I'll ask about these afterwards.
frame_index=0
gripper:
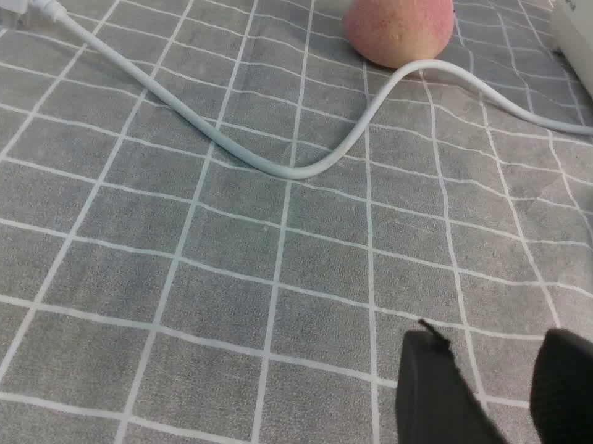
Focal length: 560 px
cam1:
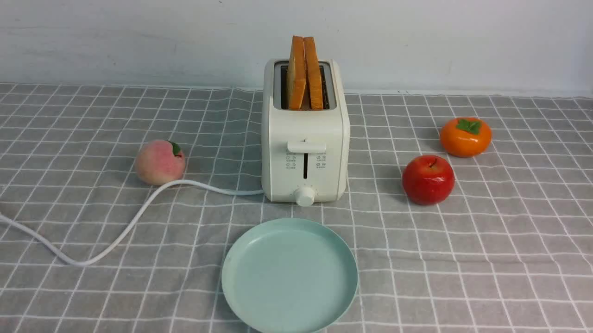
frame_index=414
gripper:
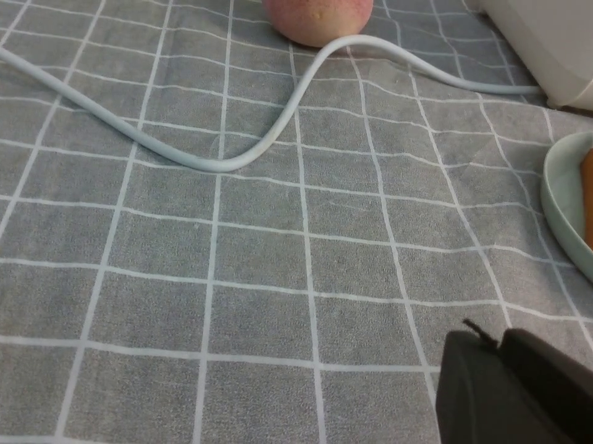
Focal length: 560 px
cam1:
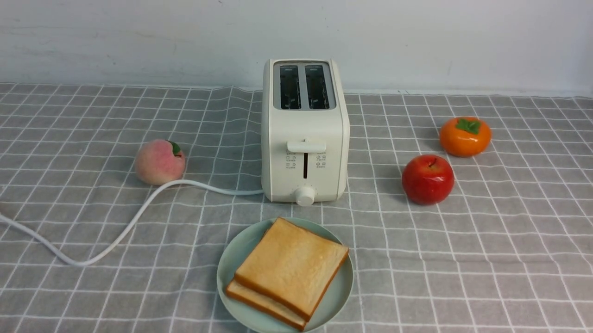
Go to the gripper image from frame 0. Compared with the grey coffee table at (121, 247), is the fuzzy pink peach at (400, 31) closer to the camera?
Nope.
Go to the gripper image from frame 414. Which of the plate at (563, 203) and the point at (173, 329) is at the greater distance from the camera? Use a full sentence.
Of the two, the plate at (563, 203) and the point at (173, 329), the farther is the plate at (563, 203).
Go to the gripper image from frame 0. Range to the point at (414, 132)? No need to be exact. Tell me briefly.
The camera depth at the point at (414, 132) is 373 mm.
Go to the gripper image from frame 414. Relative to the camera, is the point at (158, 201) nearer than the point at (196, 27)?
Yep.
